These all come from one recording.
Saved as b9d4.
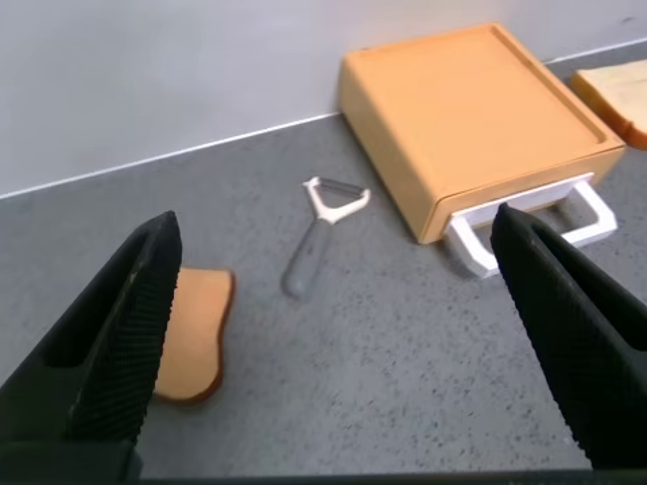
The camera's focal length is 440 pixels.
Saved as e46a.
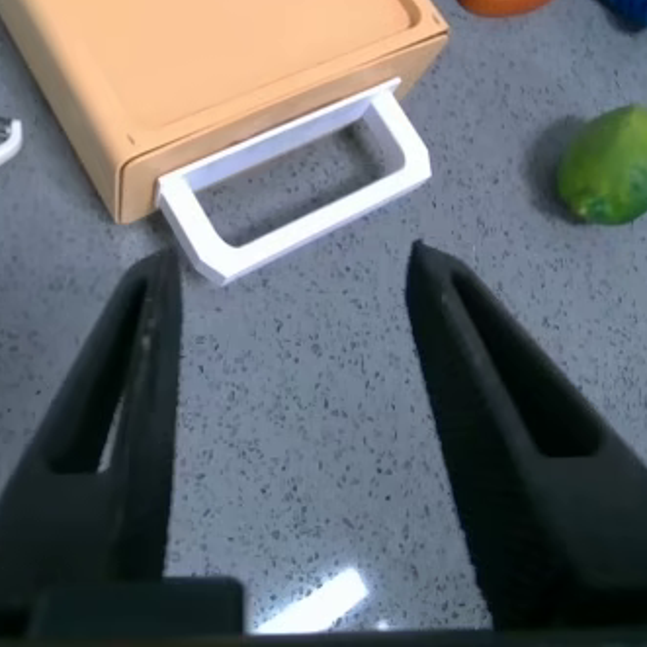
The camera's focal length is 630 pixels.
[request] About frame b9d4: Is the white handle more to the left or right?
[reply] right
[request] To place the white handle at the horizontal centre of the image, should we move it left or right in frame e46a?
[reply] right
